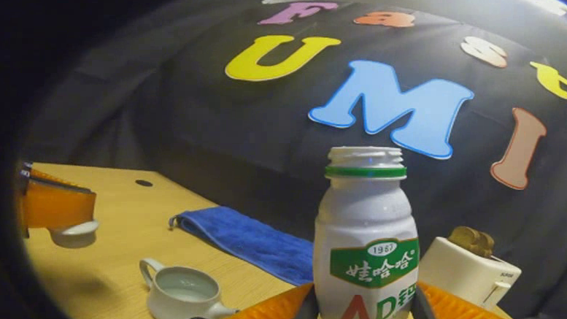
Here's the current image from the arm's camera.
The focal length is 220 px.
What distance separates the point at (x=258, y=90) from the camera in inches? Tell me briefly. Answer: I'd estimate 23.9 inches.
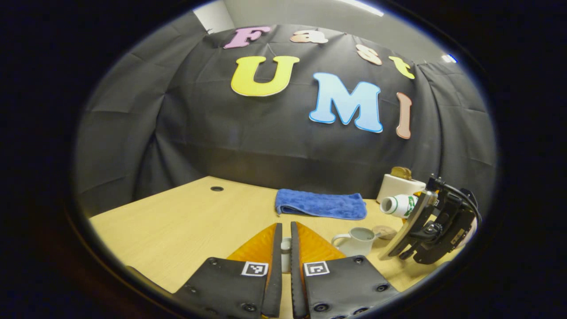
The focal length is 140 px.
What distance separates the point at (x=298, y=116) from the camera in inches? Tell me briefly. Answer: I'd estimate 27.0 inches.
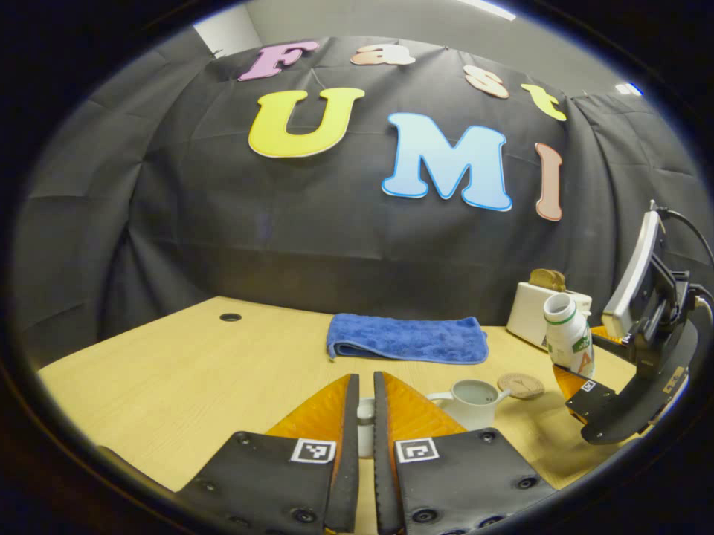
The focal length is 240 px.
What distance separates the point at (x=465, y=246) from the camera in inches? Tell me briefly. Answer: I'd estimate 26.4 inches.
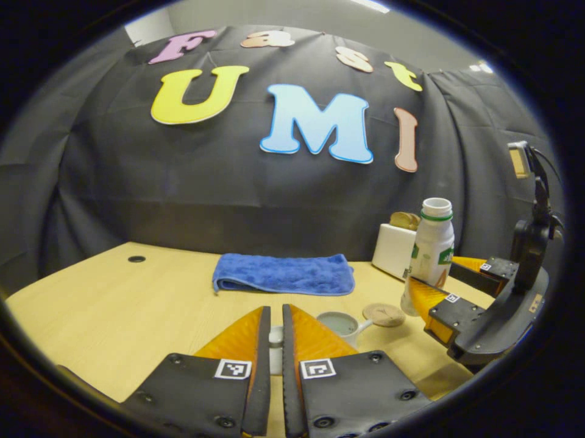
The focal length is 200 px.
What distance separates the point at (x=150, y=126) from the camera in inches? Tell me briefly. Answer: I'd estimate 19.9 inches.
